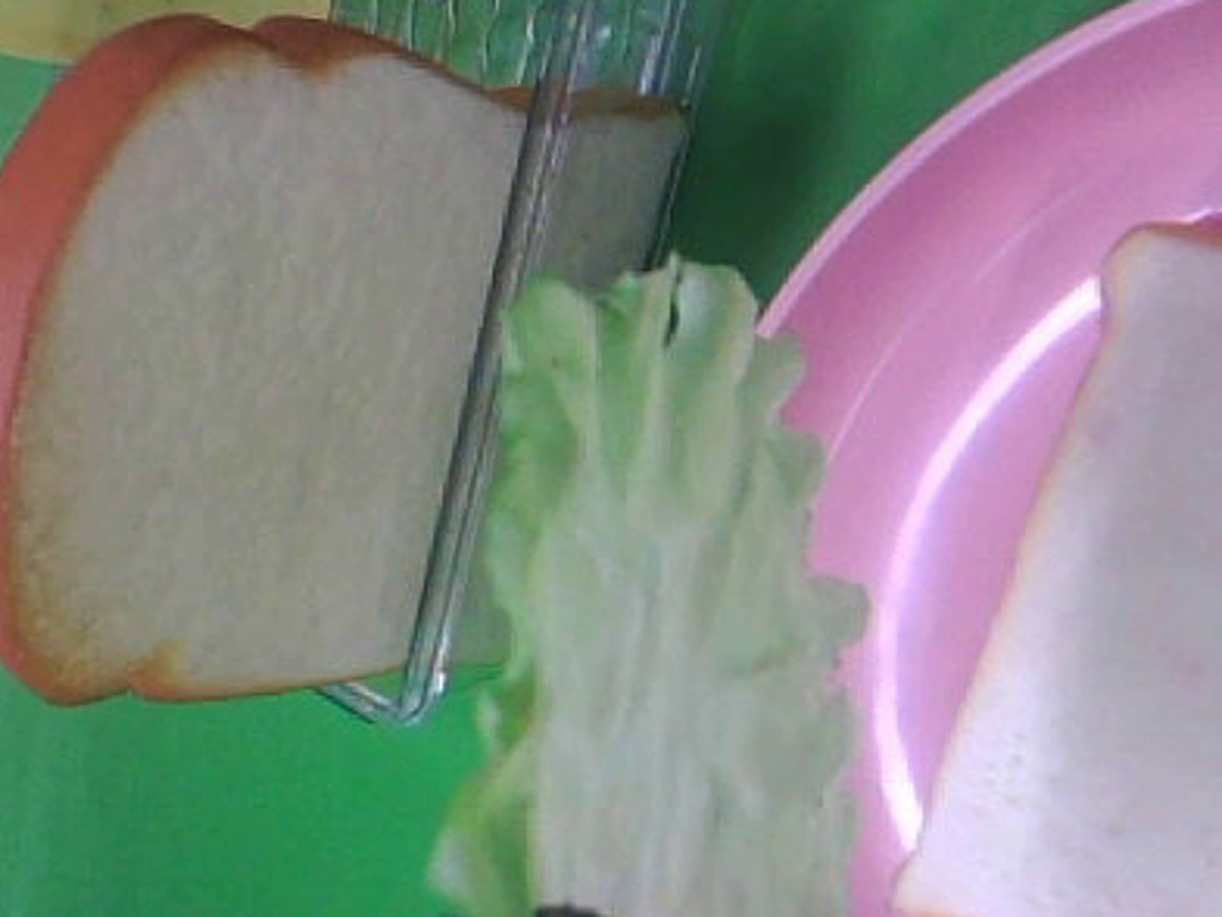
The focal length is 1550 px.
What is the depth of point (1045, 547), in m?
0.21
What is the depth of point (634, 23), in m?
0.28
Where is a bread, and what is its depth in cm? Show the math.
Pixel: (222, 276)
Edges: (130, 687), (280, 21)
Span in pixels = sqrt((280 - 130)^2 + (687 - 21)^2) = 683 px
Physical span: about 9.4 cm
Depth = focal length * physical span / span in pixels = 1550 * 9.4 / 683 = 21.3 cm
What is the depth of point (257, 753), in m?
0.38
